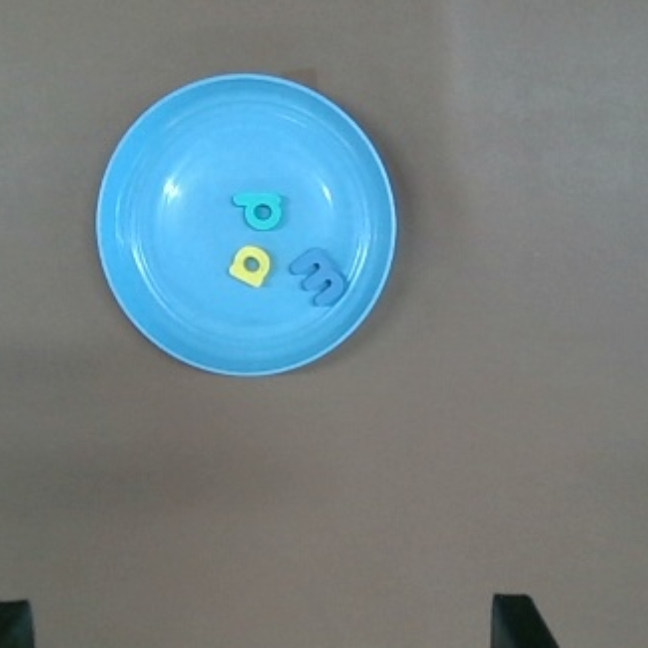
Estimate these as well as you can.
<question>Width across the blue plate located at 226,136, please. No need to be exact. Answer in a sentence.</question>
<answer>The real width of the blue plate located at 226,136 is roughly 20 cm.</answer>
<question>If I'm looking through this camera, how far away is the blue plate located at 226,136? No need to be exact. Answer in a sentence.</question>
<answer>Measured from the camera, the blue plate located at 226,136 is 52 cm away.</answer>
